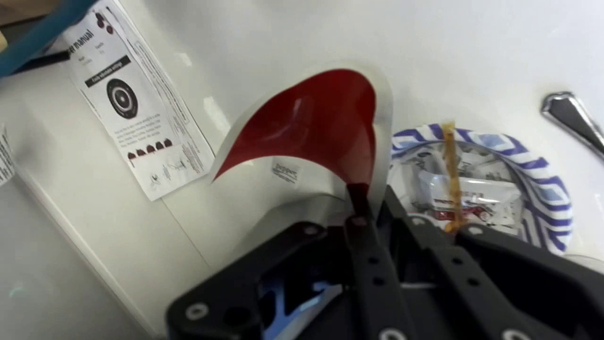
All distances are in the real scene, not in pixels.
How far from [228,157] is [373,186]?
0.321 feet

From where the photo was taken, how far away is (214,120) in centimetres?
34.1

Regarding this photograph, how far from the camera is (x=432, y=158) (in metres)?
0.241

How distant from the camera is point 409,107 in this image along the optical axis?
0.846ft

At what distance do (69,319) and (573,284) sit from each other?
0.426 meters

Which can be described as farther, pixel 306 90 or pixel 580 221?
pixel 580 221

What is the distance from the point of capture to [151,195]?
0.420m

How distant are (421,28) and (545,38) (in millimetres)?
71

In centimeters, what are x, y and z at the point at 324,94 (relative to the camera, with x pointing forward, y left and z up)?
(17.1, -1.0, 3.8)

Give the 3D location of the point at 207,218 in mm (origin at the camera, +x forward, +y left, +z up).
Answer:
(416, 116, -57)

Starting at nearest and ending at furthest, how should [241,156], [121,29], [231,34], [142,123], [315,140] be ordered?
[315,140]
[241,156]
[231,34]
[121,29]
[142,123]

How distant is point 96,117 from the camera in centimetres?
40.3

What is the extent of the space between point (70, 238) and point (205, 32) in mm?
255

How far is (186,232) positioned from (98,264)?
4.01 inches

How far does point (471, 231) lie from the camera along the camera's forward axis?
119mm

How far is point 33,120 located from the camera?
13.93 inches

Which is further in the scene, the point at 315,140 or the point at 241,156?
the point at 241,156

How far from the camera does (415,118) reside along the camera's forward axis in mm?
259

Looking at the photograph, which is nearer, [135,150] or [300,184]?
[300,184]

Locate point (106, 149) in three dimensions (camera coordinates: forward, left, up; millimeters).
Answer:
(402, 230, 26)

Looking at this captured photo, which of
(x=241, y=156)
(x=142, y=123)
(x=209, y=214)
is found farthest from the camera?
(x=209, y=214)

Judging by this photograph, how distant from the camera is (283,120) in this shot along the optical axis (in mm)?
186

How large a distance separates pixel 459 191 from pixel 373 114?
0.111 metres
